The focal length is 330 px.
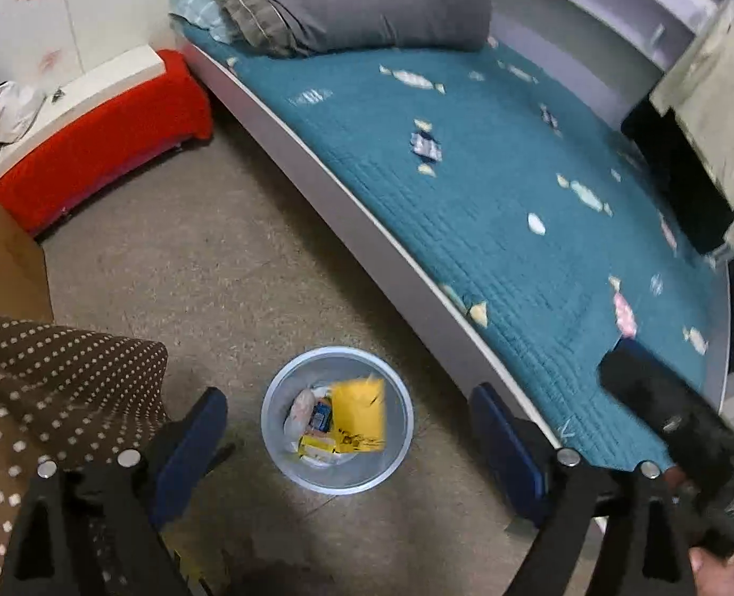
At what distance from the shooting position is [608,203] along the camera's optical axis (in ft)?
2.08

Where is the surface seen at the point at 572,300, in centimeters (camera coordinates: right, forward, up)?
(34.1, 46.4, -0.3)

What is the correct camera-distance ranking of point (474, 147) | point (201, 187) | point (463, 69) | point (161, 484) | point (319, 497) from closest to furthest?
point (161, 484) → point (474, 147) → point (319, 497) → point (463, 69) → point (201, 187)

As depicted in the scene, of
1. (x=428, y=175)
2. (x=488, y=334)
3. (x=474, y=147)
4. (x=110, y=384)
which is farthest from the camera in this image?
(x=474, y=147)

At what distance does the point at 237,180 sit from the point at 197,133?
0.853 ft

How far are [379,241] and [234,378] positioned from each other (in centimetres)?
49.2

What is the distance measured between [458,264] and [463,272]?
14 millimetres

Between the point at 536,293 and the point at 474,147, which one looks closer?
the point at 536,293

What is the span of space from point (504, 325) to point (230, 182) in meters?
0.93

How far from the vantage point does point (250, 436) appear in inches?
26.76

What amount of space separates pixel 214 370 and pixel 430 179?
0.65 metres

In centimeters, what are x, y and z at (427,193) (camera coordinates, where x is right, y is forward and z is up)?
(9.9, 50.1, 16.7)

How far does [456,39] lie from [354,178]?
2.580 ft

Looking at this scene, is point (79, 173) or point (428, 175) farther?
point (79, 173)

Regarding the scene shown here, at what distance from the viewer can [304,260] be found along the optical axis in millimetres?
891

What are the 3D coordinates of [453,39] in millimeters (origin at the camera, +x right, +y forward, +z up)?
(298, 790, 839)

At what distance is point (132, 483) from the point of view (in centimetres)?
5.4

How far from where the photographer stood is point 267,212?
93.7 cm

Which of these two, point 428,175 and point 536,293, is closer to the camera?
point 536,293

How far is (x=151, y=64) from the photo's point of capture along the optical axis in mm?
636

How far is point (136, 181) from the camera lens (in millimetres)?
898

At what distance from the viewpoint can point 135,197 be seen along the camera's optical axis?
872mm

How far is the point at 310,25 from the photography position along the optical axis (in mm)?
553
